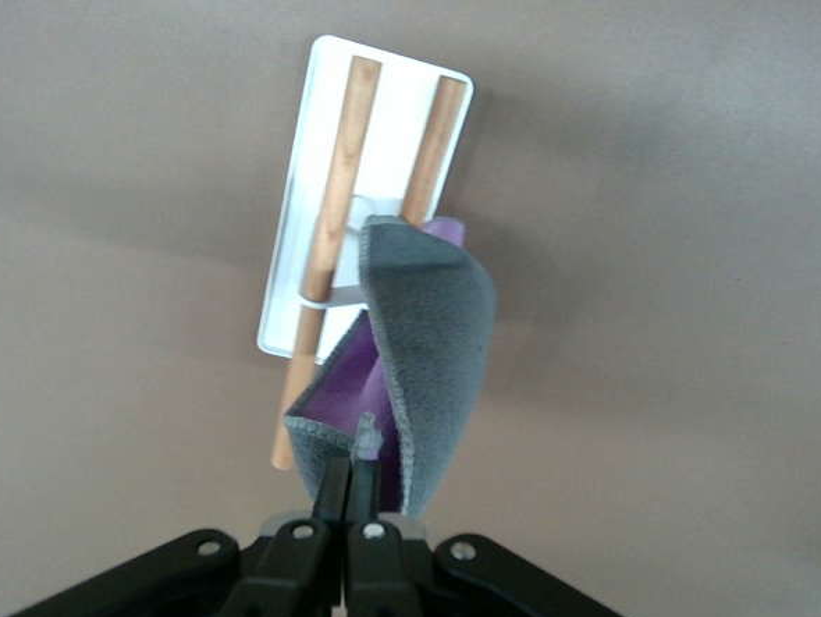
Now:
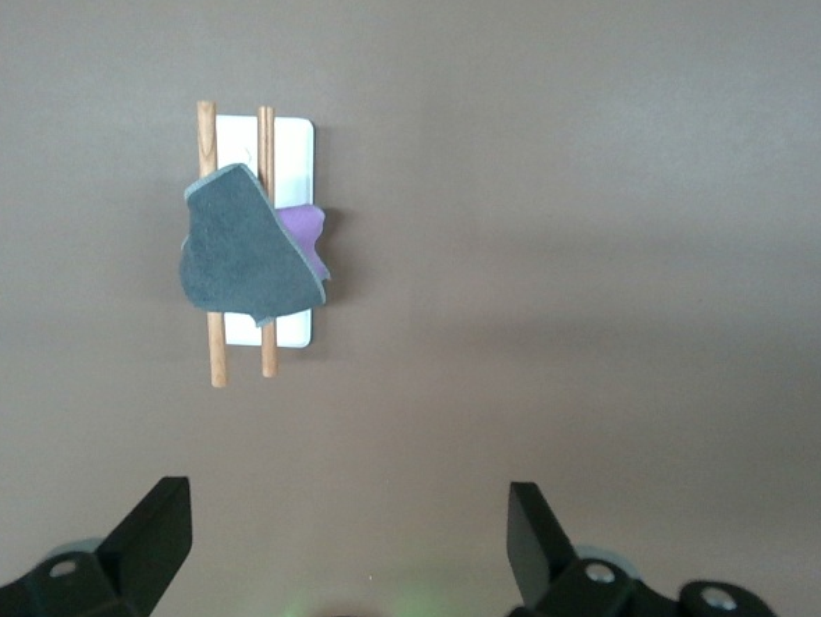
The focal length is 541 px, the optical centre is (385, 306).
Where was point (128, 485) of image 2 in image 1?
[109, 480]
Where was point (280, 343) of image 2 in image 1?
hidden
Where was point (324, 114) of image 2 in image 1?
[497, 75]
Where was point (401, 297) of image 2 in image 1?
[515, 339]
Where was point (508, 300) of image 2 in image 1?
[644, 367]
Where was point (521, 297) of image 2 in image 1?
[660, 367]
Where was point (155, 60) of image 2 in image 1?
out of view
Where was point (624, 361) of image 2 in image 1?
[742, 454]
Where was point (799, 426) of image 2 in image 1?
out of view
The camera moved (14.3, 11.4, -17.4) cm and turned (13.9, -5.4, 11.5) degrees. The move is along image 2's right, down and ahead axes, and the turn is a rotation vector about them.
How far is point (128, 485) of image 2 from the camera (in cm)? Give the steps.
In image 1: (109, 480)
Lens distortion: small
Without the rotation = (109, 480) rotated by (-13.9, 5.4, -11.5) degrees = (196, 682)
Shift in y = 682 - 485 = 197 px
Pixels from centre = 682 - 306 = 376 px
Depth = (focal length * move down - pixels from centre * move ahead) / shift = (541 * 11.4 - 376 * (-17.4)) / 197 = (6167.4 - (-6542.4)) / 197 = 12709.8 / 197 = 64.5 cm
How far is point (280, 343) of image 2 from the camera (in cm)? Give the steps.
In image 1: hidden, so can't triangulate
Estimated depth: about 59.4 cm
